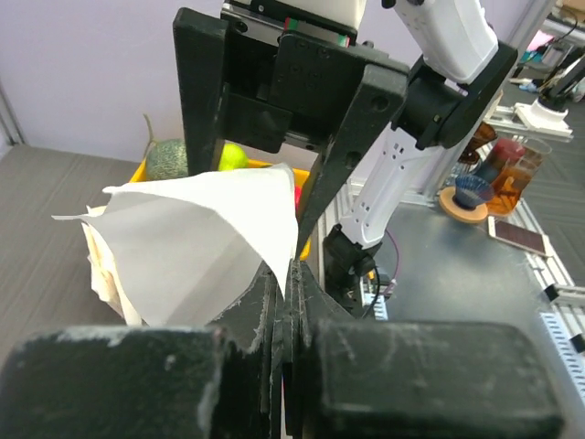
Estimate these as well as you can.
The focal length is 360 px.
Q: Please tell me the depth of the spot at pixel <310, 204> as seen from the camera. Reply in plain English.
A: Estimated at 19.6 centimetres.
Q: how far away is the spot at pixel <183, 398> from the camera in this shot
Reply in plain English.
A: Close to 3.0 centimetres.
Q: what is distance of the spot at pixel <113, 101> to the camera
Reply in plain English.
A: I'd say 76.9 centimetres.
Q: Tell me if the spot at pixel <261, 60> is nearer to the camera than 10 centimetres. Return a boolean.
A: false
